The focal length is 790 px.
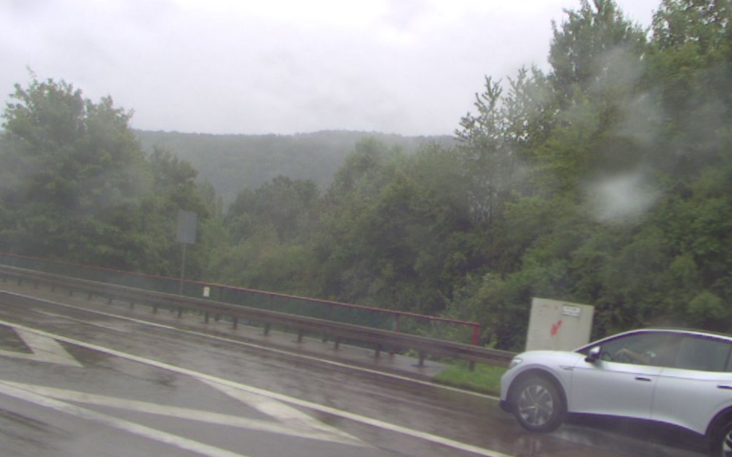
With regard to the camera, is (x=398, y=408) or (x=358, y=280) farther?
(x=358, y=280)

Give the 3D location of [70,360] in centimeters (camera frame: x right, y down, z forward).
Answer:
(-426, 186, 1174)

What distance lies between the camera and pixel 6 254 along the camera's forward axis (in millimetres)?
40766

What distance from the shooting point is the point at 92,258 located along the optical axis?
37.5m

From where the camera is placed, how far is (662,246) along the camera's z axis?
704 inches

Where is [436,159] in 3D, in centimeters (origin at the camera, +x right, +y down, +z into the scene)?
(594, -549, 6567)

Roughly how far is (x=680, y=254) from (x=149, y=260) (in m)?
27.1

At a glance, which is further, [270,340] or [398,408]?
[270,340]

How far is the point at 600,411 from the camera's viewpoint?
957 centimetres

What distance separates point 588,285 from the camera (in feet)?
63.6

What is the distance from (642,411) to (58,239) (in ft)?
107

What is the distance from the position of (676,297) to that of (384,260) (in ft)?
160

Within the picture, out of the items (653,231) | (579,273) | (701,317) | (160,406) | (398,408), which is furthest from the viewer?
(579,273)

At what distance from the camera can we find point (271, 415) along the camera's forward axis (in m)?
9.17

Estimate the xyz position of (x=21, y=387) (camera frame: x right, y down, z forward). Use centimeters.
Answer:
(-384, 173, 909)

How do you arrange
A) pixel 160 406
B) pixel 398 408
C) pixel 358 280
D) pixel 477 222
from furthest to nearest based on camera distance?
pixel 358 280 → pixel 477 222 → pixel 398 408 → pixel 160 406

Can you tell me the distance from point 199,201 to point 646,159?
103ft

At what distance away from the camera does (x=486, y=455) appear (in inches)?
325

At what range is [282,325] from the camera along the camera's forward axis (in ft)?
64.8

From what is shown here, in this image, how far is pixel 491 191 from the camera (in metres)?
57.3

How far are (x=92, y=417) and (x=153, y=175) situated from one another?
42.1 m

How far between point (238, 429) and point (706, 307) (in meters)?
13.9

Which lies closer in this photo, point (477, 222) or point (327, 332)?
point (327, 332)
